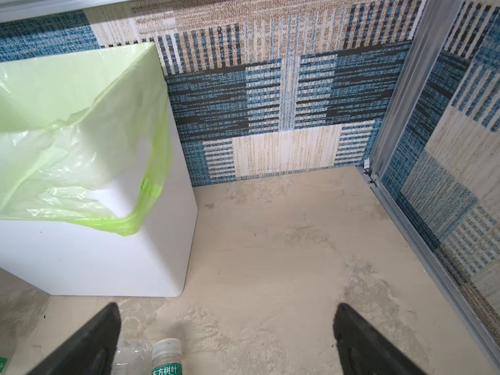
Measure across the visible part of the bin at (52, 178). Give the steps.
Actual span ≈ 37.1 cm
Edge pixels: (56, 55), (56, 294)
Span in the image = 294 - 55 = 239 px
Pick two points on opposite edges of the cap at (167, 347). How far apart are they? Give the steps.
Actual span ≈ 3.9 cm
Edge pixels: (152, 350), (180, 345)
Span in the image = √((180 - 152)² + (350 - 345)²) = 28 px
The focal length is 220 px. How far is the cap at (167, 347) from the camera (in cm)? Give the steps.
Depth = focal length × actual span / span in the image = 220 × 3.9 / 28 = 30.6 cm
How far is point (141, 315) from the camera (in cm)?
37.9
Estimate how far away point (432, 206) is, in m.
0.427
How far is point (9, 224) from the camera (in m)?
0.249
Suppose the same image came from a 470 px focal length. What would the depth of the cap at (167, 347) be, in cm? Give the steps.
Depth = focal length × actual span / span in the image = 470 × 3.9 / 28 = 65.5 cm
